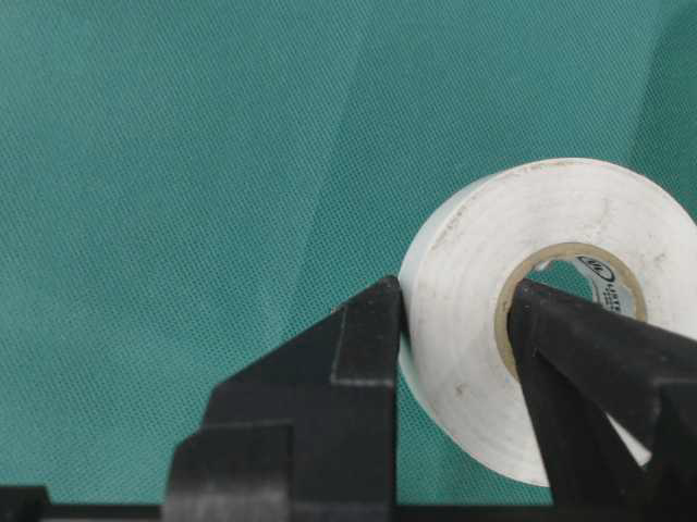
measured depth of the point at (x=569, y=436) = 13 centimetres
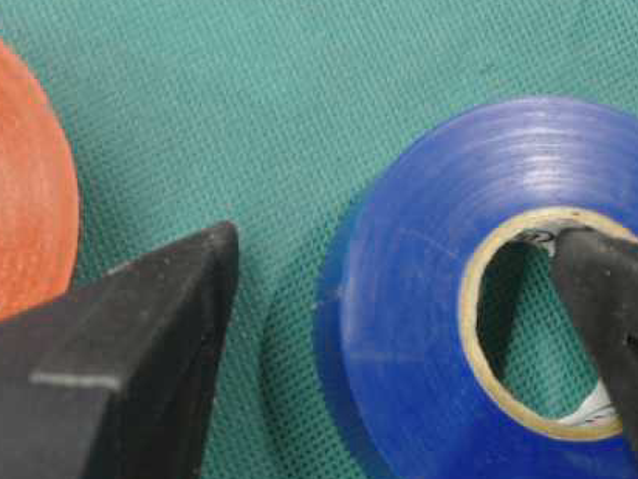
measured depth of the point at (x=31, y=155) = 15 centimetres
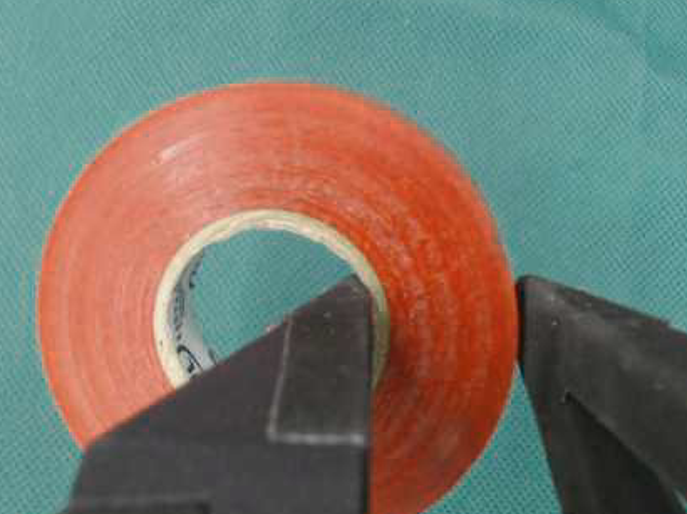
measured depth of the point at (x=362, y=238) = 15 centimetres
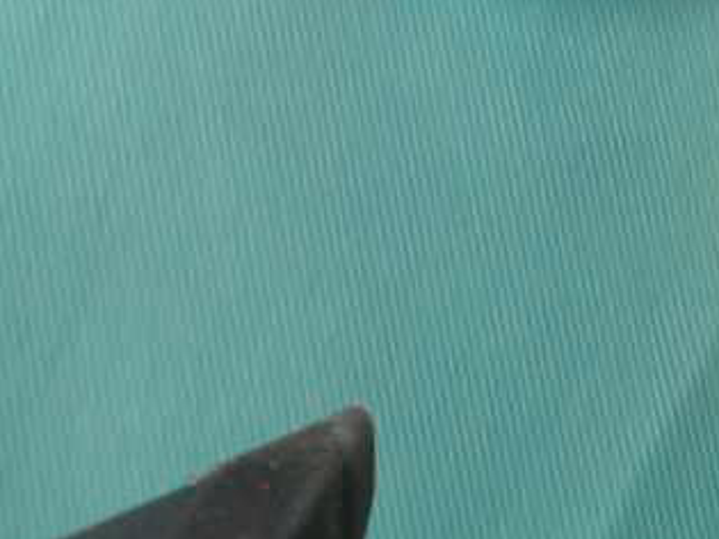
measured depth of the point at (x=544, y=380) = 24 centimetres
